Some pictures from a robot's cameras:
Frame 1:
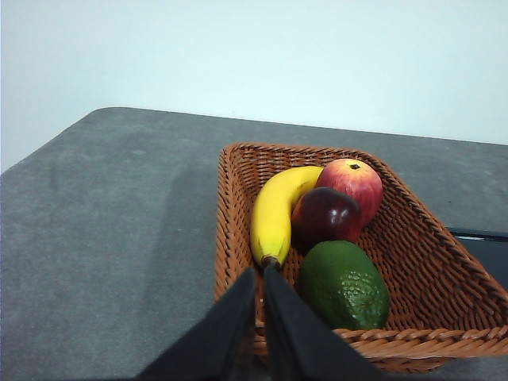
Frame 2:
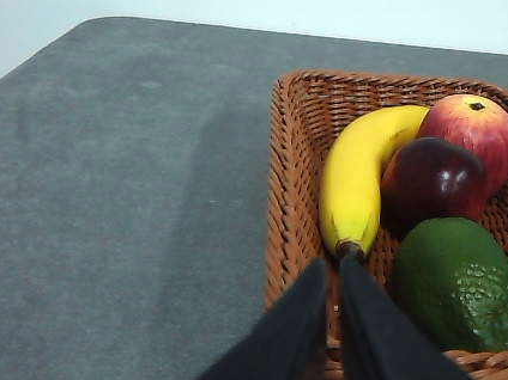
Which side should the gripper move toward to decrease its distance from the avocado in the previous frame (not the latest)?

Right

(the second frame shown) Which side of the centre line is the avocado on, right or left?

Right

